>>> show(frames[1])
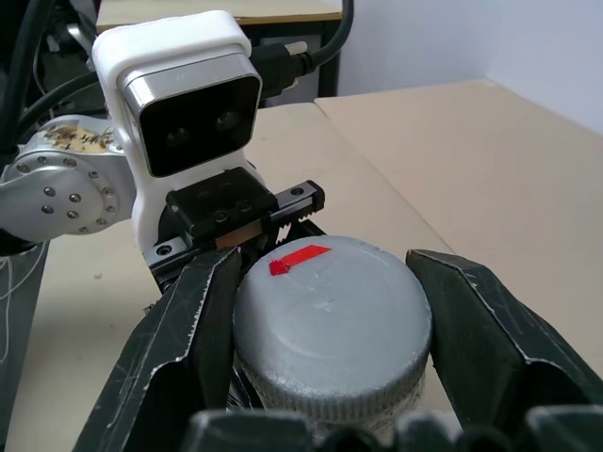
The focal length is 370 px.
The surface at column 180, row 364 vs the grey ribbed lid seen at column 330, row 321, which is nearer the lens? the surface at column 180, row 364
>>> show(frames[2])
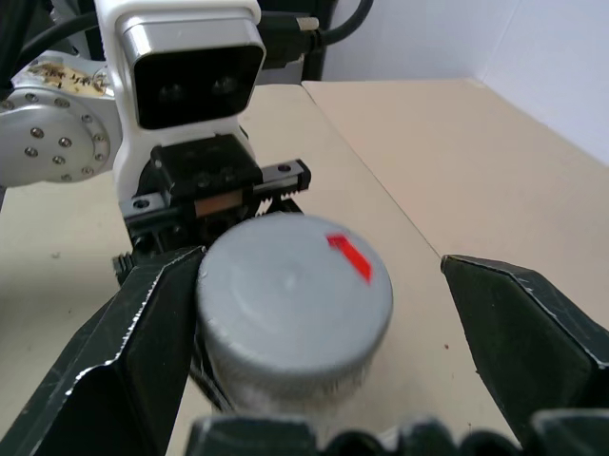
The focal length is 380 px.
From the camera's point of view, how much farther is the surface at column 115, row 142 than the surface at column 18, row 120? 3.0 centimetres
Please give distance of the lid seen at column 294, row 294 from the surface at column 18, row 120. 17.3 centimetres
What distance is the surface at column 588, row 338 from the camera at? 5.9 centimetres
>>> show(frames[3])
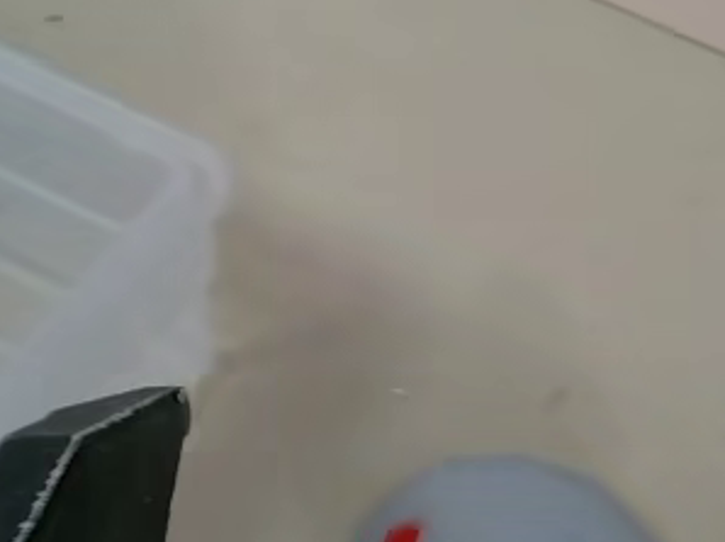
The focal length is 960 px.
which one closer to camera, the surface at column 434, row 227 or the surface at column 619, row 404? the surface at column 619, row 404
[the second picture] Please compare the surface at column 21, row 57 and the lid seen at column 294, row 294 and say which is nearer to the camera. the lid seen at column 294, row 294
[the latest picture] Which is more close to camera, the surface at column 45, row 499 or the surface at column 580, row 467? the surface at column 45, row 499
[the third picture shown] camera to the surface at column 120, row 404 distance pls 9.5 centimetres
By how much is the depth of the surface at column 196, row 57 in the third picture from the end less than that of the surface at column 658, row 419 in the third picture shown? 17.8 centimetres
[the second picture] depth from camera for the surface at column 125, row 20 10.9 centimetres
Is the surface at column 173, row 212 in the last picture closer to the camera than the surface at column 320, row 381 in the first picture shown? no
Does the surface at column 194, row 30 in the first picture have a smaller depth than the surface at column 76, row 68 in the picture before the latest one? yes
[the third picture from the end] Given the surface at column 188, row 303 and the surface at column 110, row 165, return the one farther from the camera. the surface at column 110, row 165
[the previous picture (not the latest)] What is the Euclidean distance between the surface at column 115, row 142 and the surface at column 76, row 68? 4.0 centimetres
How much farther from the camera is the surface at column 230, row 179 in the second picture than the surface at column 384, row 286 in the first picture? 5.2 centimetres
